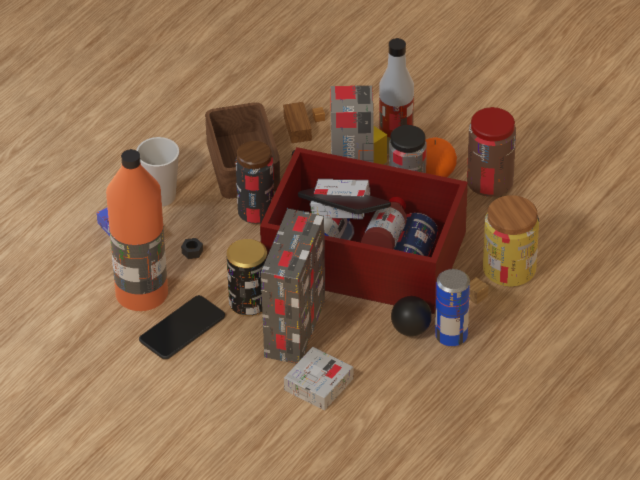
Tell me the distance between the camera and the spot at [85, 443]. I need it in m.
Answer:
4.26
depth of the box at [318, 378]
I need it in m.
Answer:
4.31
Let me know the depth of the can at [245, 276]. I need it in m.
Answer:
4.38
Checking: how far is the jar at [511, 241] from the can at [245, 276], in m?
Answer:
0.44
Along the viewing direction, how far away is the jar at [511, 241], in m?
Answer:
4.41
Depth of the spot at [499, 220] from the viewer, in m?
Answer:
4.41
So how far is the box at [318, 378] from the spot at [499, 220], in m?
Answer:
0.40
